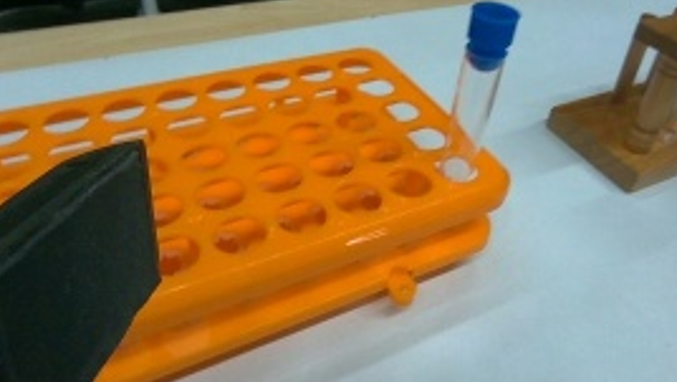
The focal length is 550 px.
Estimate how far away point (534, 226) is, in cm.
27.0
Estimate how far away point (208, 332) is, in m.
0.18
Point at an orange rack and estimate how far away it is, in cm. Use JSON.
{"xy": [314, 213], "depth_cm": 20.1}
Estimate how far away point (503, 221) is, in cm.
27.1
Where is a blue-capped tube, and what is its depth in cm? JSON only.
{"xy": [491, 24], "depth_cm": 17.9}
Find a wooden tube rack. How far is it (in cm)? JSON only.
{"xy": [607, 122], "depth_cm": 32.2}
